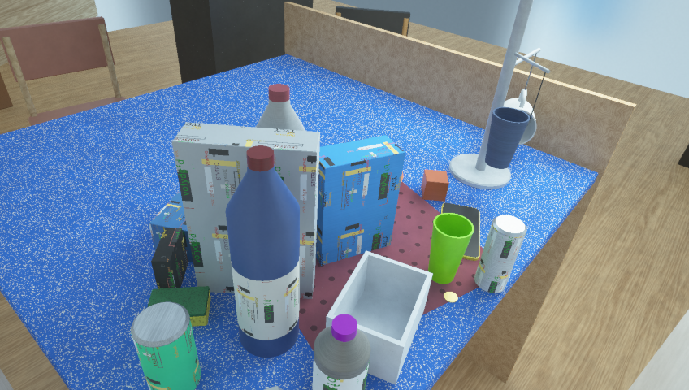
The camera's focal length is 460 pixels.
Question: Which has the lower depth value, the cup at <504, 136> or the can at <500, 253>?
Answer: Going with the can.

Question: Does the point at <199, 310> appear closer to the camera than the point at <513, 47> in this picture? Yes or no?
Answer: yes

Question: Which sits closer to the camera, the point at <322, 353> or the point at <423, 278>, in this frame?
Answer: The point at <322, 353> is nearer.

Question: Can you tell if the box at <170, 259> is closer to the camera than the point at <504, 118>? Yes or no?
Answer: yes

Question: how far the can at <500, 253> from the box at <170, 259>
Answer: About 50.9 cm, straight-line.

